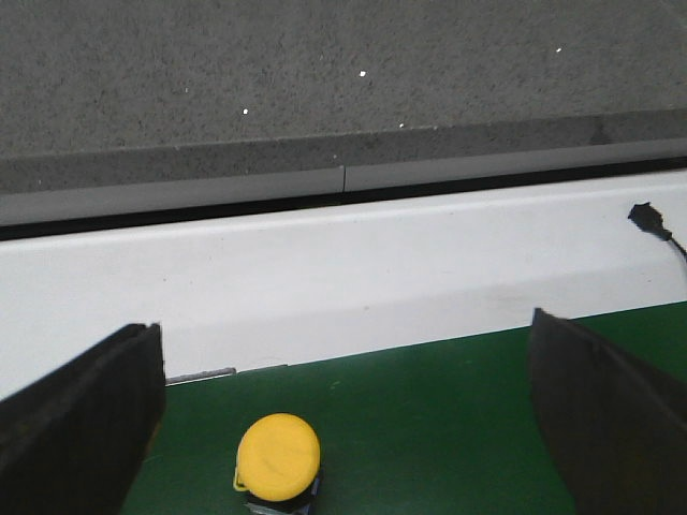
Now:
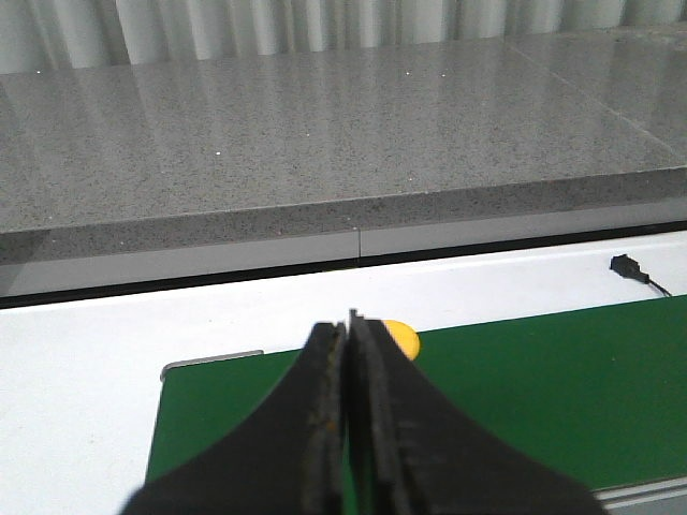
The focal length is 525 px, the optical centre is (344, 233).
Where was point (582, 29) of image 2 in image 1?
out of view
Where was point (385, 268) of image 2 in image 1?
[374, 208]
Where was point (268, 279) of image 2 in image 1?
[233, 218]
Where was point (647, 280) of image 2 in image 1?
[669, 238]
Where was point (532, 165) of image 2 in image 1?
[566, 89]
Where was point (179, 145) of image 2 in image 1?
[104, 20]
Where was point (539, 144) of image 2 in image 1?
[574, 52]
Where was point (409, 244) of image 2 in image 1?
[404, 179]
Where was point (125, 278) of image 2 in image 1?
[49, 215]
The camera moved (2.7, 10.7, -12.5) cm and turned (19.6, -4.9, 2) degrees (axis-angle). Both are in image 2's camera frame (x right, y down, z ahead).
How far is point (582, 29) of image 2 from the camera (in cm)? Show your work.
In image 1: out of view, so can't triangulate
Depth by eye ~ 113.5 cm
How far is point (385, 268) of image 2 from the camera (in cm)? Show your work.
In image 1: (374, 208)
Lens distortion: small
With the camera's turn undone = (374, 208) rotated by (-19.6, 4.9, -2) degrees = (424, 391)
Shift in y = 391 - 268 = 123 px
Pixels from centre = 391 - 233 = 158 px
Depth = (focal length * move down - pixels from centre * move ahead) / shift = (525 * 10.7 - 158 * (-12.5)) / 123 = (5617.5 - (-1975)) / 123 = 7592.5 / 123 = 61.7 cm
